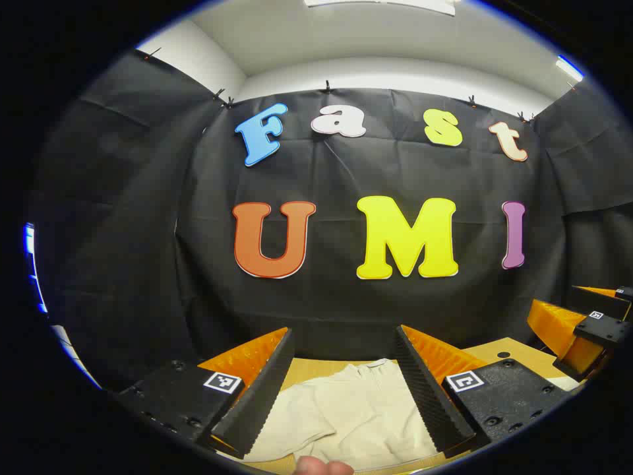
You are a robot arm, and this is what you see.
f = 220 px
Q: Which is nearer to the camera, would you say: point 219,146 or point 445,300?
A: I'd say point 445,300.
Q: Which is nearer to the camera, would you say: point 185,223 or point 450,333?
A: I'd say point 450,333.
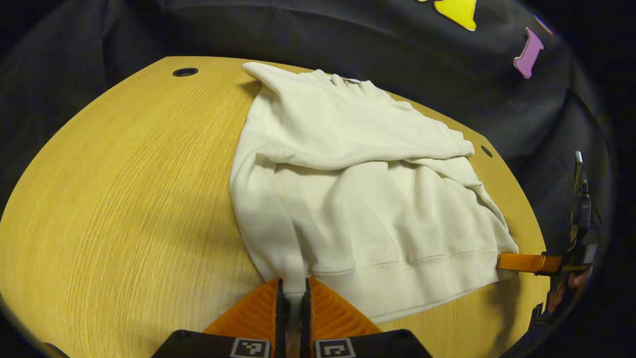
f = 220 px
Q: Which is nearer to the camera, would you say: the cream-white long-sleeved sweatshirt near 368,201 or point 198,294?
A: I'd say point 198,294.
Q: Which is nearer to the camera, would you say: point 249,52 or the yellow wood-grain table near 122,214?
A: I'd say the yellow wood-grain table near 122,214.
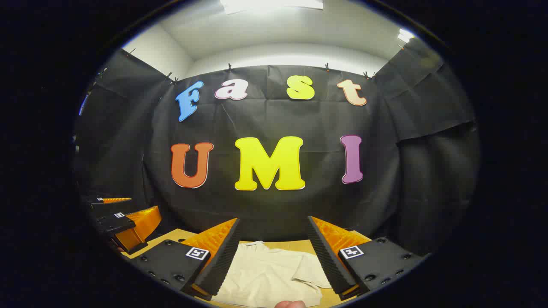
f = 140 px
Q: Which is nearer to the camera, would you say: point 268,153 or point 314,71?
A: I'd say point 268,153.
Q: Which is nearer to the camera, would you say: point 247,57 or point 373,178?
A: I'd say point 373,178.
